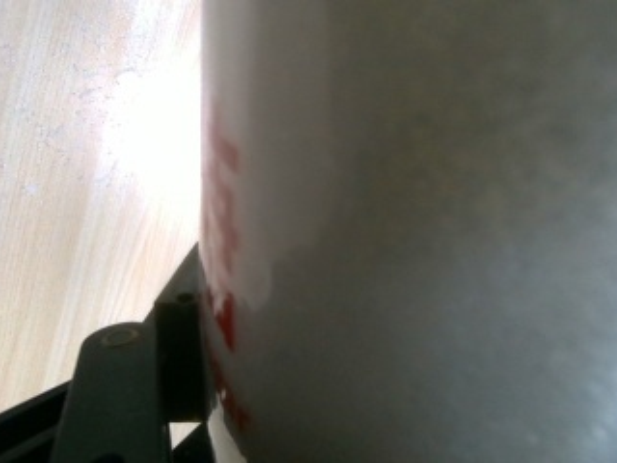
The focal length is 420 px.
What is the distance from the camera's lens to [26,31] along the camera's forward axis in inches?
6.37

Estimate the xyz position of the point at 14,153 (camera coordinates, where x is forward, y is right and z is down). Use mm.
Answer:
(171, -121, -32)

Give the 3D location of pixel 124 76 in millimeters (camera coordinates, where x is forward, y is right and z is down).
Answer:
(219, -97, -82)

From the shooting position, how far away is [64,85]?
0.185 metres

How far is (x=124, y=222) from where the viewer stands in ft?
0.827

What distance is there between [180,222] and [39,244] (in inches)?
4.93

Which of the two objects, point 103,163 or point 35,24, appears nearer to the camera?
point 35,24

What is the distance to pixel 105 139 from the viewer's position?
21.8cm

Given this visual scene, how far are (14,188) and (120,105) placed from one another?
2.86 inches

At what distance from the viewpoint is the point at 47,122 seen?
0.596 ft

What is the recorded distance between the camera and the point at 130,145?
0.238m

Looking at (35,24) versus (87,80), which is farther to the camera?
(87,80)

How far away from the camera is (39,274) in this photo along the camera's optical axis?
200mm

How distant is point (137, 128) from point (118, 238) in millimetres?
66

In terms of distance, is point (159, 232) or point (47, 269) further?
point (159, 232)

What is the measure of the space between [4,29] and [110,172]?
86mm

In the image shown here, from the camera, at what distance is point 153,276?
0.979 ft

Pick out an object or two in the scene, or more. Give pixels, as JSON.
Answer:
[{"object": "bag", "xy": [479, 240]}]
